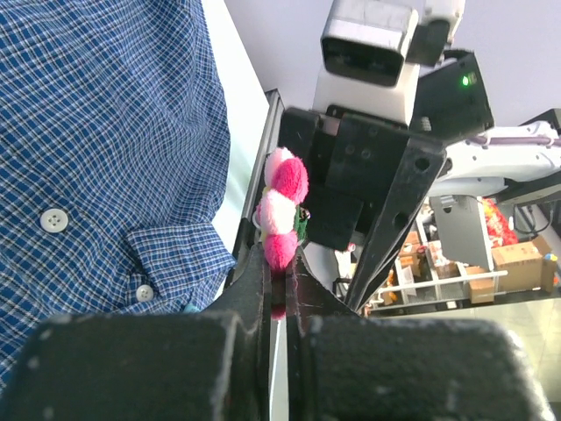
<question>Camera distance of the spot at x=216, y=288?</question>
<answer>327 millimeters</answer>
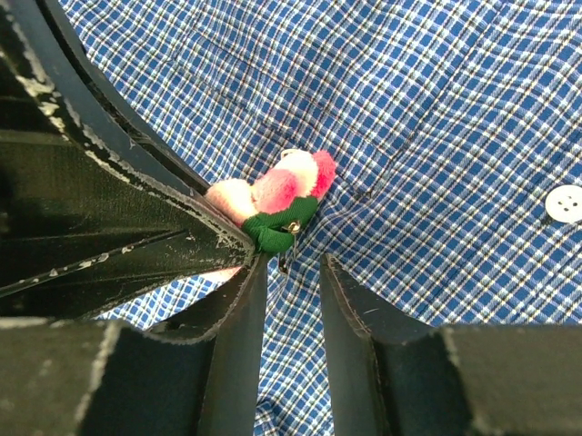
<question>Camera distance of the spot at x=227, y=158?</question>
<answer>158 millimeters</answer>
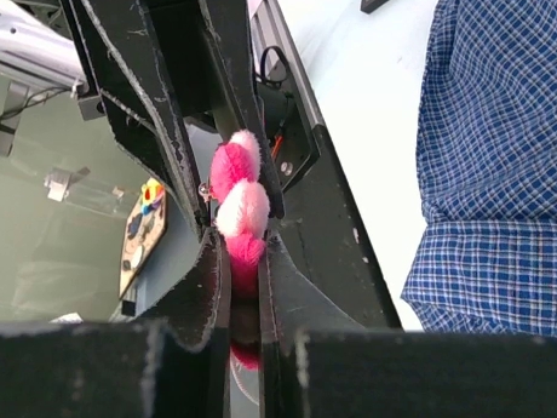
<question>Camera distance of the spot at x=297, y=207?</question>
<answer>467 millimeters</answer>
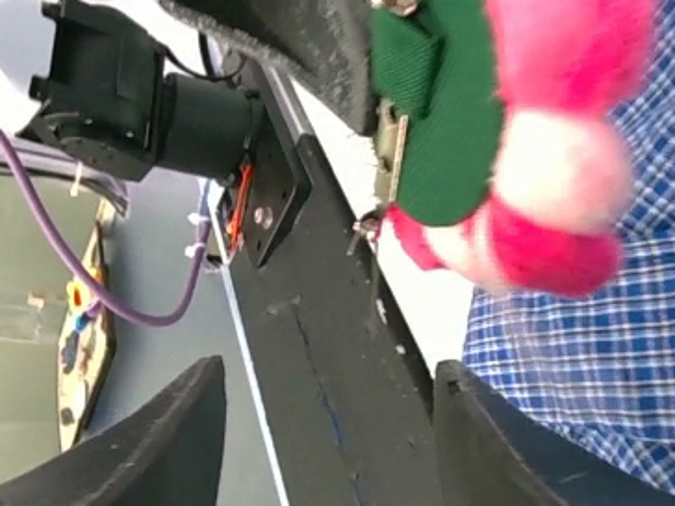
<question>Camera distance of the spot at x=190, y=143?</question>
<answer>464 millimeters</answer>
